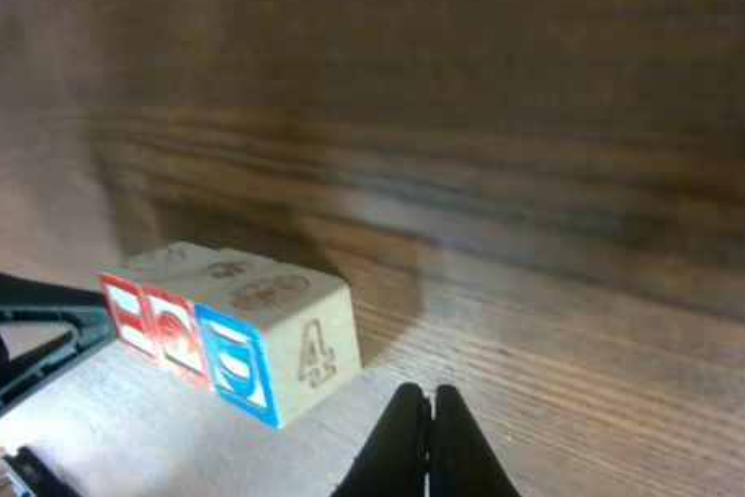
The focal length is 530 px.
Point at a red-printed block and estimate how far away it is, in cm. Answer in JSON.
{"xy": [126, 304], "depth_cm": 16.7}
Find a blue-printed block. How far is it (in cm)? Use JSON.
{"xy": [242, 386], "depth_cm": 13.4}
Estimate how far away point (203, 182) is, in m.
0.178
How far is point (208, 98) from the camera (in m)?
0.162
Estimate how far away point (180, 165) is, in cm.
18.4
